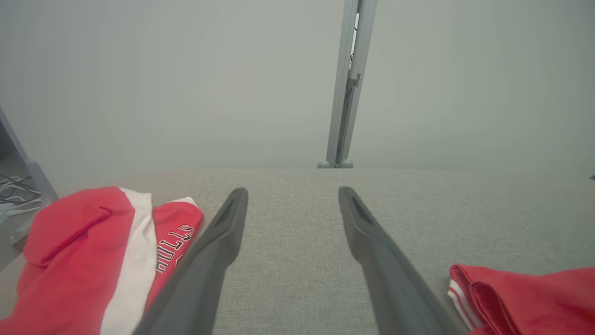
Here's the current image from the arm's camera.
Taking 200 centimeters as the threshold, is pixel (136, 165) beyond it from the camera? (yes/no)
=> No.
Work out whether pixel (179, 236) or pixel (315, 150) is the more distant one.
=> pixel (315, 150)
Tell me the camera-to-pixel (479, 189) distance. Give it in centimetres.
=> 39.5
